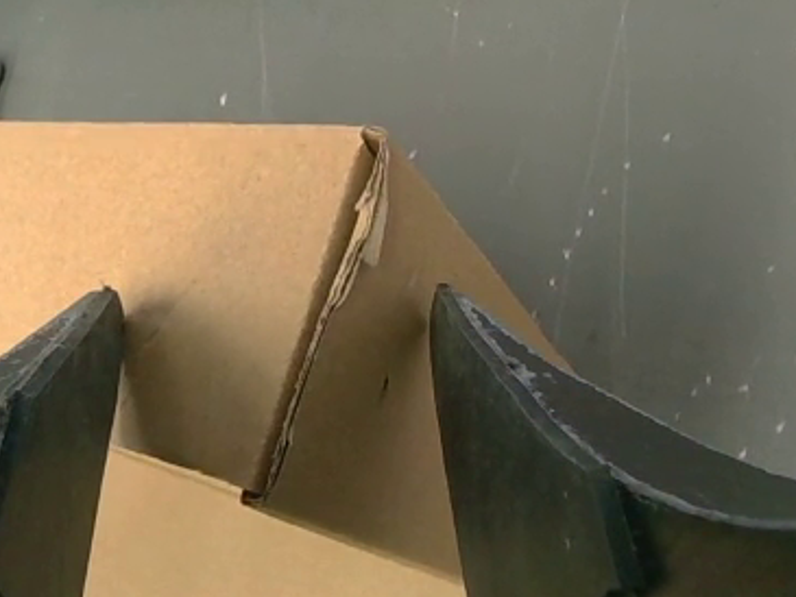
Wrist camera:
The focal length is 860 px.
Robot, is the box seen at 273,258 under 3 cm from your finger tips? Return a boolean.
true
